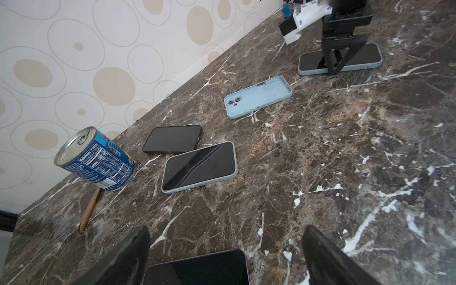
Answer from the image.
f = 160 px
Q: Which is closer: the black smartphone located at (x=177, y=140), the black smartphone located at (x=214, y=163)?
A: black smartphone located at (x=214, y=163)
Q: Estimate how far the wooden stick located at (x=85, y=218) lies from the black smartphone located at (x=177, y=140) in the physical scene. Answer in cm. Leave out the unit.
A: 24.0
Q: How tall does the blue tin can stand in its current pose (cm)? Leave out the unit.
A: 11.1
